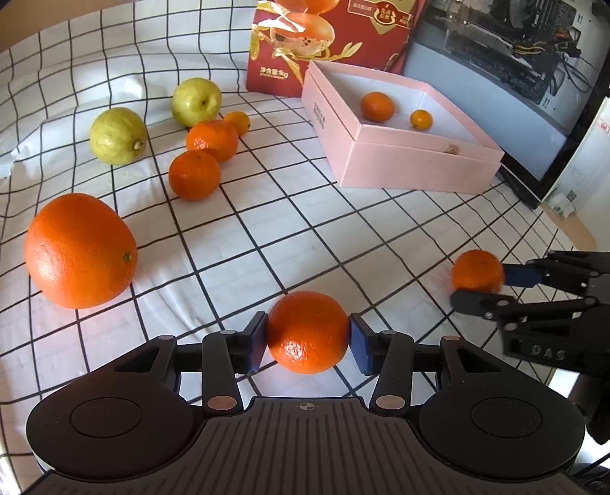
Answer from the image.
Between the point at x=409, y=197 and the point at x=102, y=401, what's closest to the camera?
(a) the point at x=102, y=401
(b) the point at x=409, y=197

a

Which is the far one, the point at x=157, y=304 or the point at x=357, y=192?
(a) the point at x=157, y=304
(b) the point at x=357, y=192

b

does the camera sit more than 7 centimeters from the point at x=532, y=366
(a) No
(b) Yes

b

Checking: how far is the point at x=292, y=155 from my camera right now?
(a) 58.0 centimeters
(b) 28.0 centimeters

b

